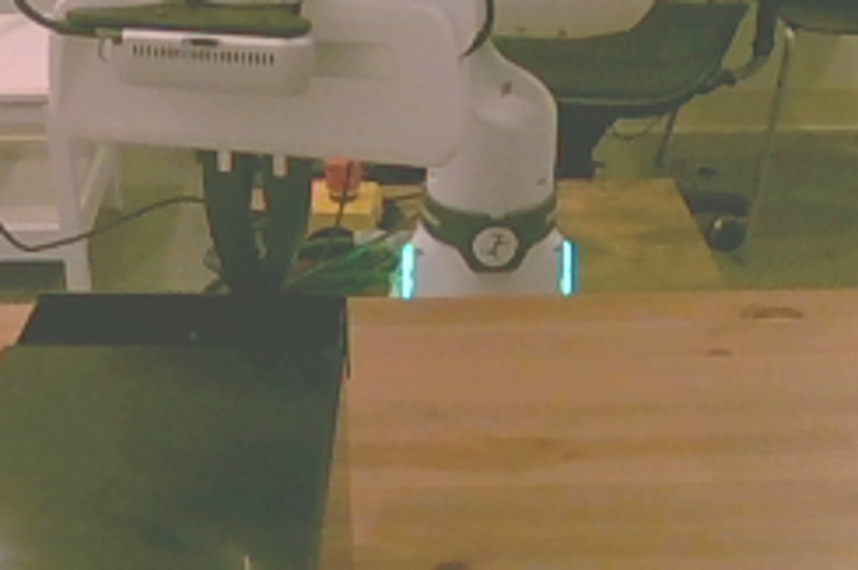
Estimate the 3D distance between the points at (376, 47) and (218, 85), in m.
0.08
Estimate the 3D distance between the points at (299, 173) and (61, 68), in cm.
12.2
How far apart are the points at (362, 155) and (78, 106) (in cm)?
13.9
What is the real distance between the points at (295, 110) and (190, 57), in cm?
5.5
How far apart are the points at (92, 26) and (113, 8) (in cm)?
2.0
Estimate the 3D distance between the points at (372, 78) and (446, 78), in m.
0.03
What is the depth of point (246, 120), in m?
0.63
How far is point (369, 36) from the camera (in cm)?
59.4
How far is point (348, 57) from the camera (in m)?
0.60
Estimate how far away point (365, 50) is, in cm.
59.9
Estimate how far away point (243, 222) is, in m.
0.66
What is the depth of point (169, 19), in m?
0.61
